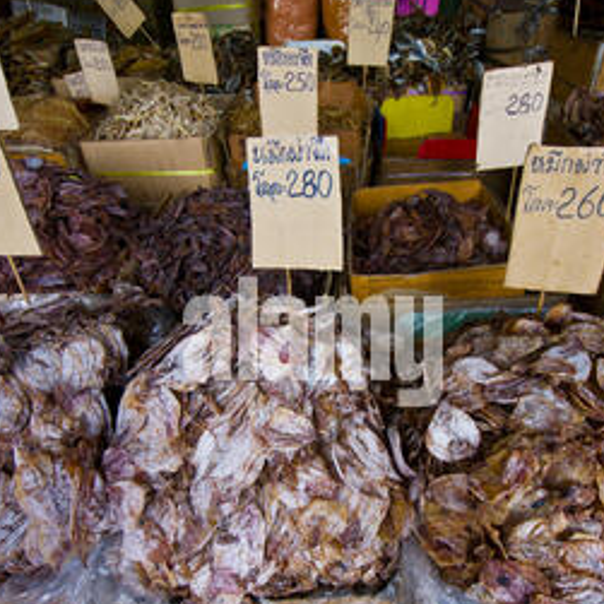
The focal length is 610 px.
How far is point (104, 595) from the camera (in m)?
0.98
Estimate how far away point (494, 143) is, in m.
1.22
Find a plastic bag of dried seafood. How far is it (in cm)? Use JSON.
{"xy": [249, 520], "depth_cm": 88.6}
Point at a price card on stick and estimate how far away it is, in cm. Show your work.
Pixel: (566, 217)
Edges: (540, 289), (590, 150)
Size in pixels = sqrt((590 - 540)**2 + (289 - 150)**2) = 148 px
Physical size ~ 22.0 cm
Distance from the camera = focal length * physical size / size in pixels = 610 * 22.0 / 148 = 90.7 cm
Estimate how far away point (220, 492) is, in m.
0.88
